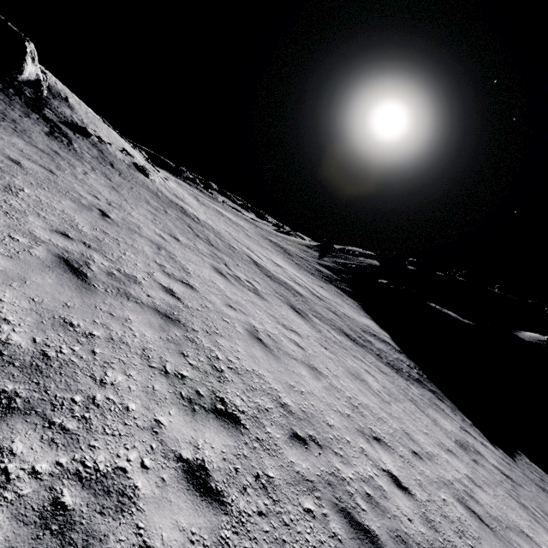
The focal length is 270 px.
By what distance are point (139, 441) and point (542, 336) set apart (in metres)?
39.7

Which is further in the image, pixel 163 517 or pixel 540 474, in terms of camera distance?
pixel 540 474

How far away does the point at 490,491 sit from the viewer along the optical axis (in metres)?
7.46

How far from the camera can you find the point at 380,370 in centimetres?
1238

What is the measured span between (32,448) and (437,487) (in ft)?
23.7

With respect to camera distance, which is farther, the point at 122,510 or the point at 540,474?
the point at 540,474

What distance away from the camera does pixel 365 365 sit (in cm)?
1145

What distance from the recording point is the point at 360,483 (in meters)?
4.37

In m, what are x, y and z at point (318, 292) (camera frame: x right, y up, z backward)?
(3.91, -1.60, -23.83)

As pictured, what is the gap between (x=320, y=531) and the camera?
3168 mm

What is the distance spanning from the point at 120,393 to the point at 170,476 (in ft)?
3.53

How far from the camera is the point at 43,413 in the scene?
247cm

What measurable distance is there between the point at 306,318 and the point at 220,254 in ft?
16.7

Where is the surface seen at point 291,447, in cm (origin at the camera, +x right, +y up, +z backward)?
(26, -261, -412)

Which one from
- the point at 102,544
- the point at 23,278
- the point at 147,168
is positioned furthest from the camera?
the point at 147,168

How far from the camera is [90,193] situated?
8.98m

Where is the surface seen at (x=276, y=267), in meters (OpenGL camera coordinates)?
(0.17, 0.51, -21.91)

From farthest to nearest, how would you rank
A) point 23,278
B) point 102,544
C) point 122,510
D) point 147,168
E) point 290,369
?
1. point 147,168
2. point 290,369
3. point 23,278
4. point 122,510
5. point 102,544

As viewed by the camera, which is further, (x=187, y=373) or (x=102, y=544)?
(x=187, y=373)

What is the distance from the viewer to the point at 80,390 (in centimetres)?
288

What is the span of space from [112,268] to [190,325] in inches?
78.2

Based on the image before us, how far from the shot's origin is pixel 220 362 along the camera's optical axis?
16.3 feet

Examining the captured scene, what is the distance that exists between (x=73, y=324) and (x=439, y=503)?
7.21 meters
